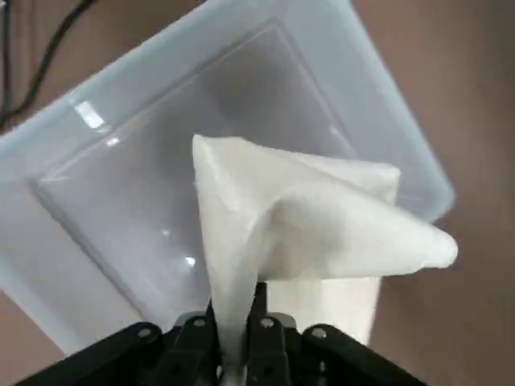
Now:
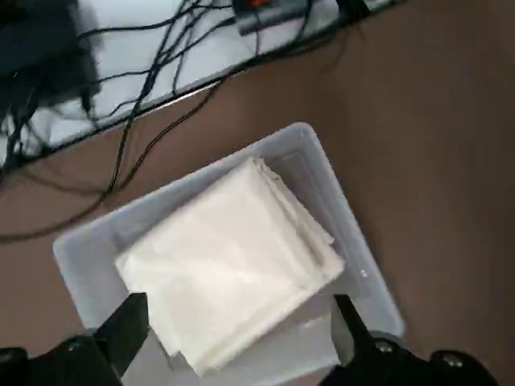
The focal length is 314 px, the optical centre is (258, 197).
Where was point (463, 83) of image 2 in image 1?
out of view
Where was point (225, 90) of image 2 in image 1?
out of view
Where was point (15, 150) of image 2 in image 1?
out of view
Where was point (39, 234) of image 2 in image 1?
out of view
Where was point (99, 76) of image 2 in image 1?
out of view
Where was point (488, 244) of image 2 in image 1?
[487, 102]
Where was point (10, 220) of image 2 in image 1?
out of view
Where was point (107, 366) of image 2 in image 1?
on the gripper
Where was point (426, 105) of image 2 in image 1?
out of view
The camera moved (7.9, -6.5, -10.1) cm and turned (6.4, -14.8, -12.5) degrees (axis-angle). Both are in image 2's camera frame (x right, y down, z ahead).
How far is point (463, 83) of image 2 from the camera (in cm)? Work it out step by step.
In image 1: out of view, so can't triangulate
Estimated depth ≈ 39.1 cm
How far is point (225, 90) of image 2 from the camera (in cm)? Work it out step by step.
In image 1: out of view, so can't triangulate
Estimated depth ≈ 43.0 cm
